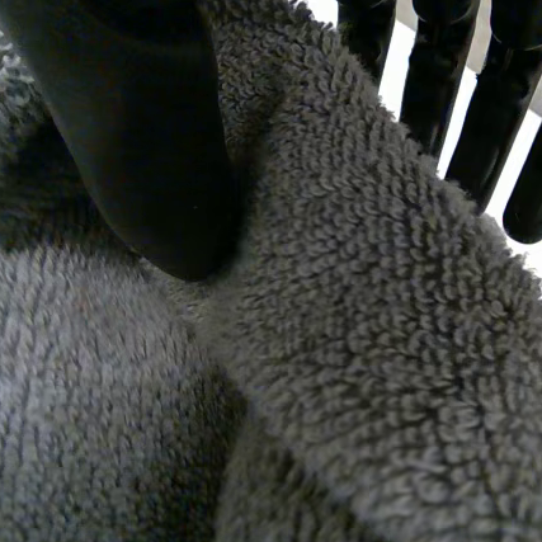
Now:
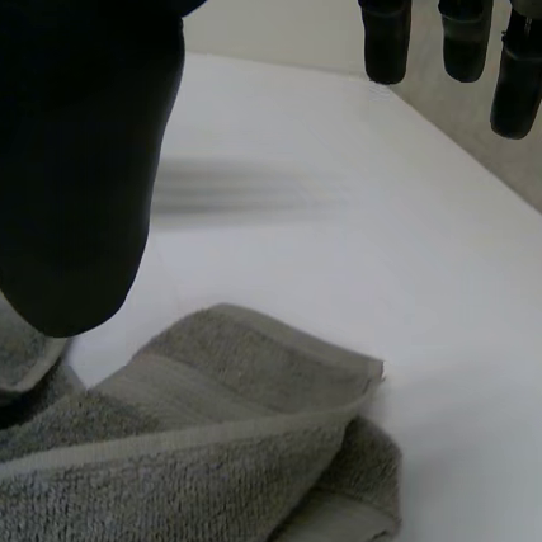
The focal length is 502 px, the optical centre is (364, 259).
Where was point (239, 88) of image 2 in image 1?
out of view
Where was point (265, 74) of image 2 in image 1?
out of view
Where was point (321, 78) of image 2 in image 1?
out of view
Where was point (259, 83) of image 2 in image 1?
out of view
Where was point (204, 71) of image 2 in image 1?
out of view
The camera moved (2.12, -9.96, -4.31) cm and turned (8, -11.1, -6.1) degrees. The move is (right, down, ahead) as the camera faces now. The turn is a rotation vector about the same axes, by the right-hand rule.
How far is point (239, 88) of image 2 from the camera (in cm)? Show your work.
Match in image 1: out of view, so can't triangulate
Depth by eye ≈ 71.7 cm
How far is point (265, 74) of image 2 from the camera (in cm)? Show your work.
Match in image 1: out of view, so can't triangulate
Depth by eye ≈ 79.2 cm
